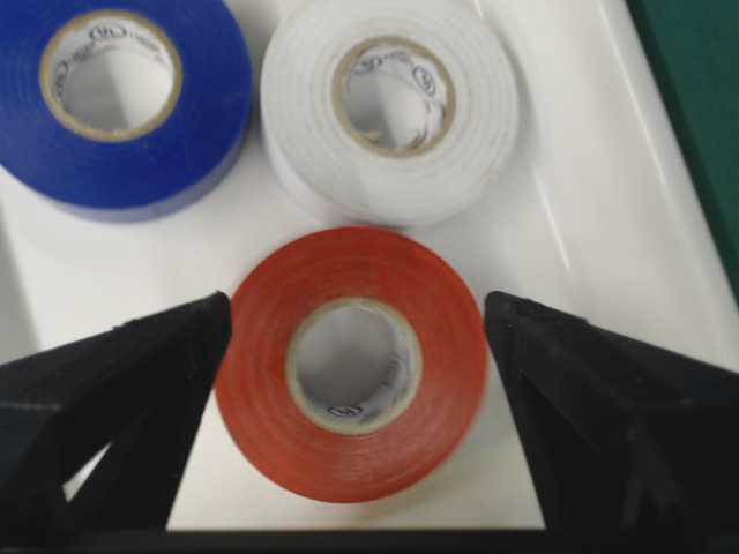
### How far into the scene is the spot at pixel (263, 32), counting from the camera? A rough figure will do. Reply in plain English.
23 centimetres.

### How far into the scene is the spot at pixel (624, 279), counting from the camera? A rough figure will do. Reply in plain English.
22 centimetres.

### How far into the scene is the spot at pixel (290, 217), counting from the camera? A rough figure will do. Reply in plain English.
22 centimetres.

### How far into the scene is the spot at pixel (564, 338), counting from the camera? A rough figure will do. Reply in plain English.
12 centimetres.

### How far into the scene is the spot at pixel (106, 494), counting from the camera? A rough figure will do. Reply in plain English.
12 centimetres.

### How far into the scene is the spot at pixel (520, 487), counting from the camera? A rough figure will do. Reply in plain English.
23 centimetres.

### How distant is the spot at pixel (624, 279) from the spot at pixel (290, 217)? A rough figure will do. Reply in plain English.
Approximately 10 centimetres.

